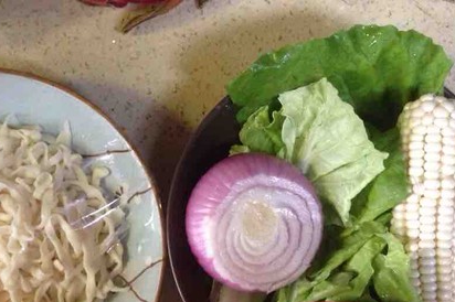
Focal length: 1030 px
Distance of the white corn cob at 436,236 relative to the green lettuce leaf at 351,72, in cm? Roughly 9.9 cm.
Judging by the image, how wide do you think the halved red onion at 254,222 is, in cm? Probably around 7.3 cm.
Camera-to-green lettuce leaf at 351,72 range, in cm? The depth is 55.4 cm.
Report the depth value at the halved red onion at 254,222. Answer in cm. Estimated at 53.6 cm.
